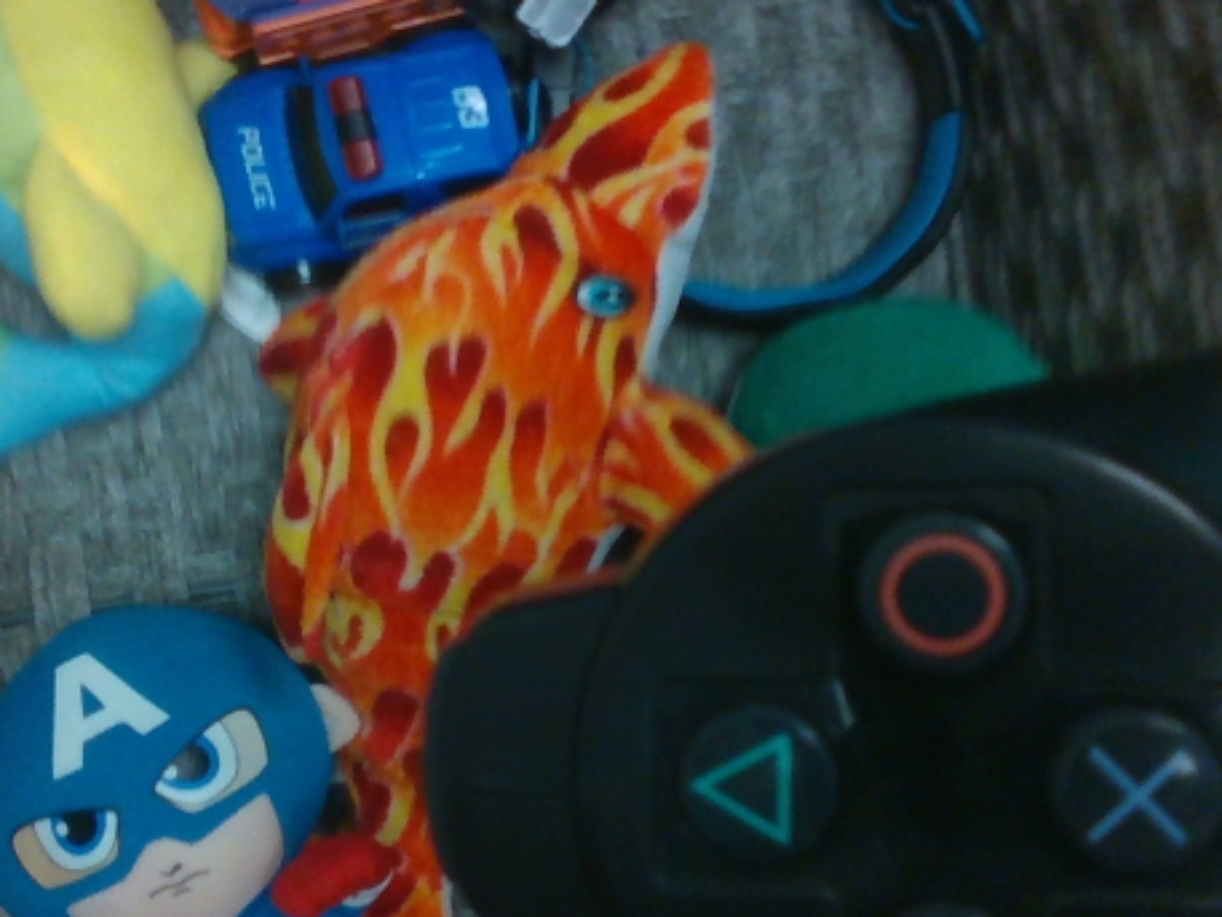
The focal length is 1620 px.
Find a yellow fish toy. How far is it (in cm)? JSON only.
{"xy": [65, 145], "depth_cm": 45.1}
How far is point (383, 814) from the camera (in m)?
0.477
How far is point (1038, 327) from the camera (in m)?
0.477
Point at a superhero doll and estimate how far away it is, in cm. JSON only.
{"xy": [185, 907], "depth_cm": 42.2}
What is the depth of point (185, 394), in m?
0.522
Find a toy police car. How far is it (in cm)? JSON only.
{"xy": [359, 145], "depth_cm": 48.5}
